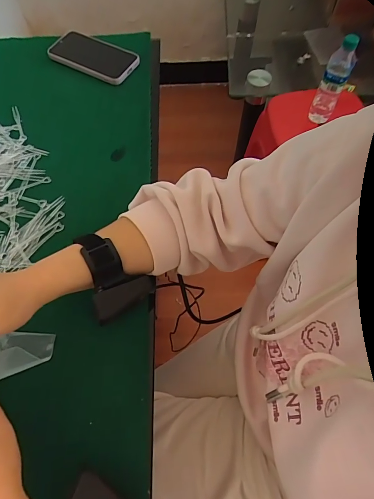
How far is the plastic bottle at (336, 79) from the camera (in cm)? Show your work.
Endpoints: (355, 33), (314, 123)
Actual size ≈ 25.2 cm
Size in pixels = √((355 − 314)² + (123 − 33)²) = 99 px
Focal length ≈ 330 px
Depth = focal length × actual size ÷ size in pixels = 330 × 25.2 ÷ 99 = 84.0 cm
